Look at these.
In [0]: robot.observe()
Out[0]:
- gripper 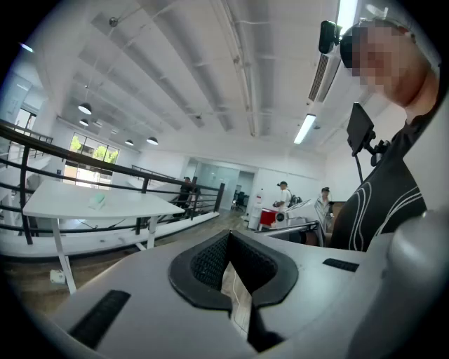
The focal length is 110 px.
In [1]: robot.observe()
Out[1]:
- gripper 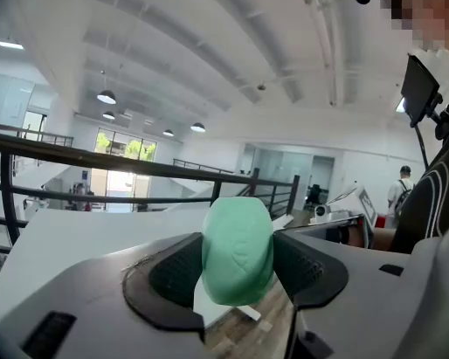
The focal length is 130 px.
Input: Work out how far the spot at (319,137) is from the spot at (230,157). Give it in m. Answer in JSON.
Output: {"result_m": 3.59}
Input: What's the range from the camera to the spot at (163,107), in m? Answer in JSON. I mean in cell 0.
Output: {"result_m": 3.95}
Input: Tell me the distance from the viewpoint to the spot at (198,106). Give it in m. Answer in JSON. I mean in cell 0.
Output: {"result_m": 3.74}
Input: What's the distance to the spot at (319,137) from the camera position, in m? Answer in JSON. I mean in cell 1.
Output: {"result_m": 3.43}
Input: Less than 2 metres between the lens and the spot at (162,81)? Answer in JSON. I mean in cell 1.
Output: {"result": false}
